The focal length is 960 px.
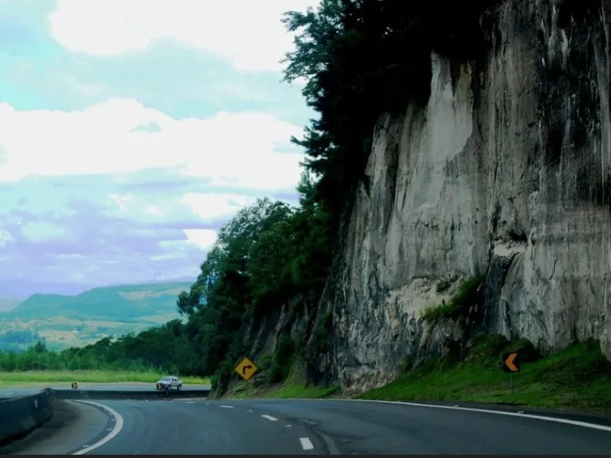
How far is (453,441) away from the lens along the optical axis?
1424cm

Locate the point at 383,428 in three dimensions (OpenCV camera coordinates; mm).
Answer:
(1402, 3572, 17156)

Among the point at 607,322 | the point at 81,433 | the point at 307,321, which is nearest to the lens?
the point at 81,433

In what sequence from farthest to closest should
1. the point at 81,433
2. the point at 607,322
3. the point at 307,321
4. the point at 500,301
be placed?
the point at 307,321 > the point at 500,301 > the point at 607,322 > the point at 81,433

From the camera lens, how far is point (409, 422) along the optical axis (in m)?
18.2

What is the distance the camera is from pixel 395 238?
41.4 meters

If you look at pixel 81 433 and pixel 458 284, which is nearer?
pixel 81 433

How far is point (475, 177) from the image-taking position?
35.8 metres

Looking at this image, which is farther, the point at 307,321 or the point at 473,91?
the point at 307,321

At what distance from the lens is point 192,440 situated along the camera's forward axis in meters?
16.0

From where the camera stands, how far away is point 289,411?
24028 millimetres

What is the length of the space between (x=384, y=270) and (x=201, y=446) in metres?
28.0

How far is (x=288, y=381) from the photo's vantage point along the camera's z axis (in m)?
55.0

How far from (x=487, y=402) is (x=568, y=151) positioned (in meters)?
8.00

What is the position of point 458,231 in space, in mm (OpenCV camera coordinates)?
(5818, 108, 36402)

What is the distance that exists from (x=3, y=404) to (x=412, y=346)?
22.1m

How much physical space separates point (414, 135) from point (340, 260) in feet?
35.3

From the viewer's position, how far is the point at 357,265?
45464 mm

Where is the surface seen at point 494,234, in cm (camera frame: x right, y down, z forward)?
(633, 18, 3211)

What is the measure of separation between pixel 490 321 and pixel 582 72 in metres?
8.95

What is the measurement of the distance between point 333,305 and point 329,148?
42.9 feet

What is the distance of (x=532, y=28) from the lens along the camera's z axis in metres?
31.1

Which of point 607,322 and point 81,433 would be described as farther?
point 607,322
